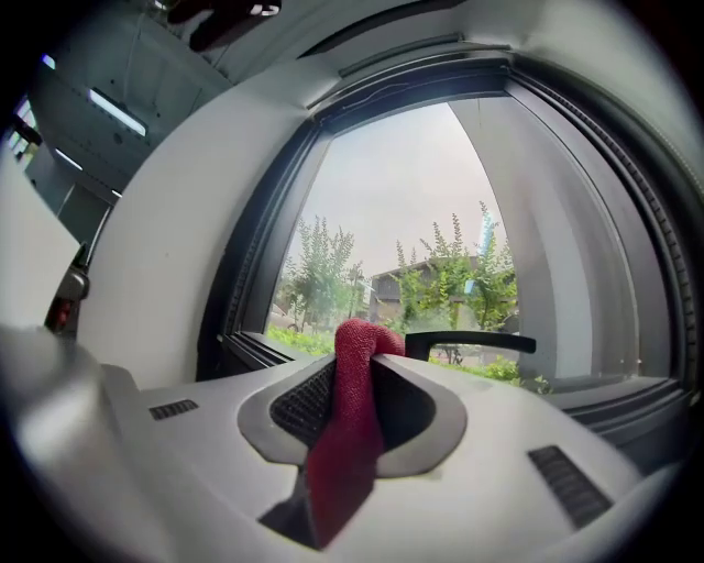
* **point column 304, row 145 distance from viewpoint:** 43.1 centimetres
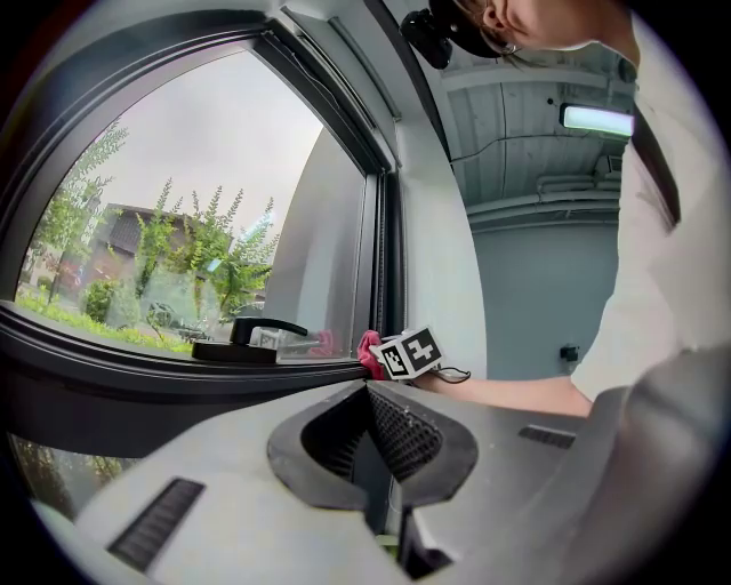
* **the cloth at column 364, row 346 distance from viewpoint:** 43.0 centimetres
